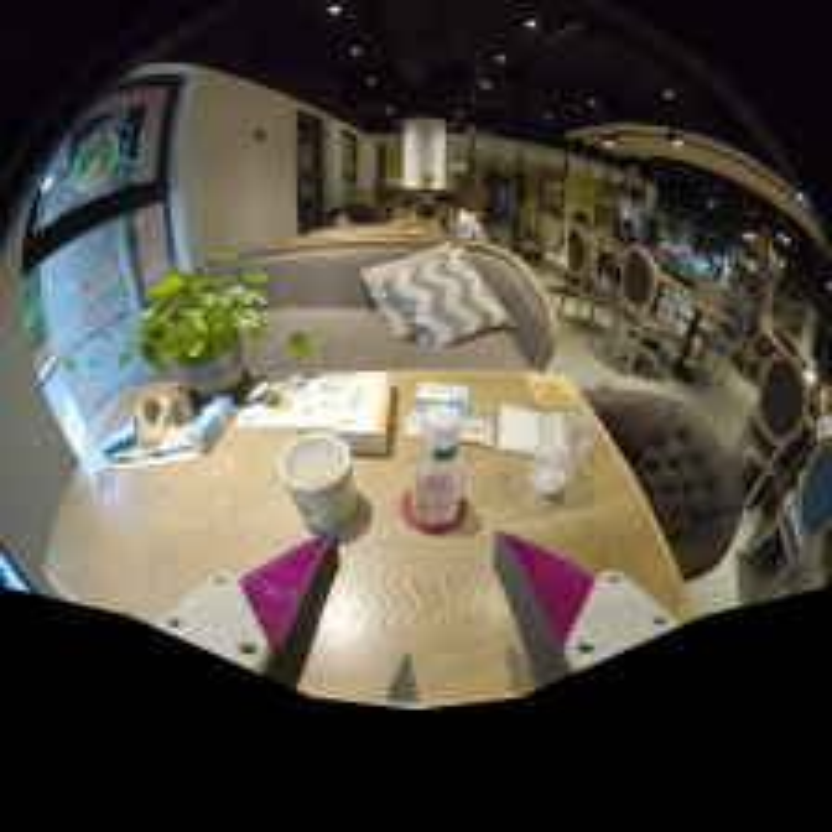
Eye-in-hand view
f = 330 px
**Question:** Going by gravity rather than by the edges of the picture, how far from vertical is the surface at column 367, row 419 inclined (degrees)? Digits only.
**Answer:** 90

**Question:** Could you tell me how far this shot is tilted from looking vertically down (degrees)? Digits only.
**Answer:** 50

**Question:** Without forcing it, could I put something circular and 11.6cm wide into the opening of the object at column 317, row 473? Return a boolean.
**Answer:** False

